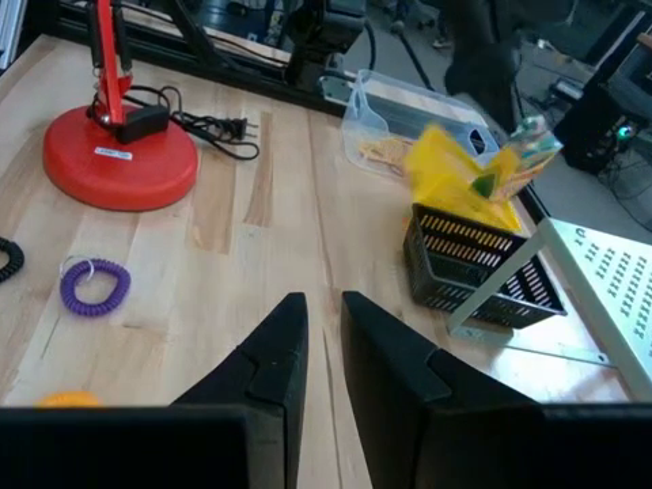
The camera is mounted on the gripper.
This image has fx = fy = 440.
Comparing how far point 428,101 and point 626,155 are from the camera, the farther is point 626,155.
Comparing how far point 489,341 and point 602,80 are from the camera, the farther is point 602,80.
Comparing how far point 121,284 and point 322,132 are from the camera, the farther is point 322,132.
The distance of point 428,101 from point 121,284 is about 65 cm.
The estimated depth of point 435,75 from the camera is 351 cm.
From point 435,75 to point 626,155 it is 148 cm.
